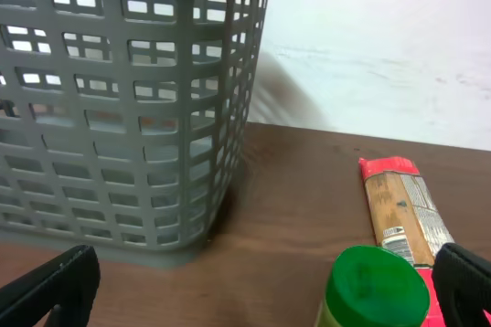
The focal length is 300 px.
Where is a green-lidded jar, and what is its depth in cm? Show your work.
Pixel: (375, 288)
Opposite edges: (325, 286), (426, 286)
Size in pixels = 426 − 325 = 101 px
Real size ≈ 5.0 cm
Distance from the camera = focal length × real size / size in pixels = 300 × 5.0 / 101 = 14.9 cm
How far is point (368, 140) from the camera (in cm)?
60.1
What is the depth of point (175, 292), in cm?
27.3
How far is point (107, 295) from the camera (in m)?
0.264
